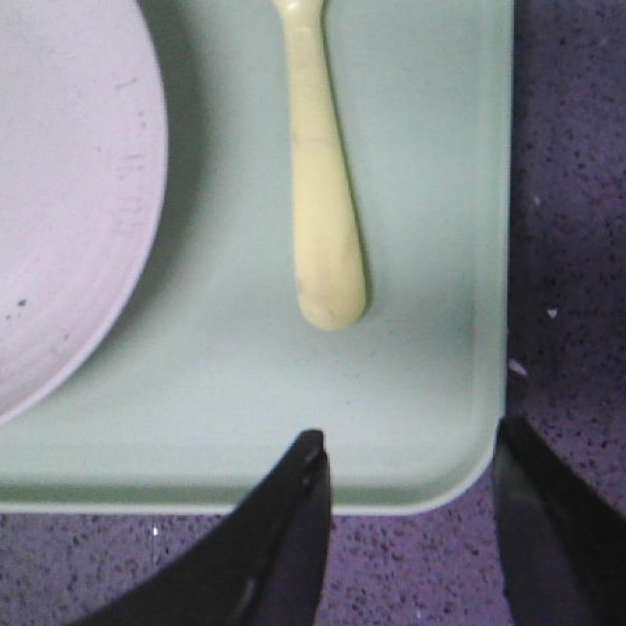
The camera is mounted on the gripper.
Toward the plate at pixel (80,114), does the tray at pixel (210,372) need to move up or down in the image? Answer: up
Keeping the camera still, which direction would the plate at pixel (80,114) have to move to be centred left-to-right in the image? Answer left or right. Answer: right
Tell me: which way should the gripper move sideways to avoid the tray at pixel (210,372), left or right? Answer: right
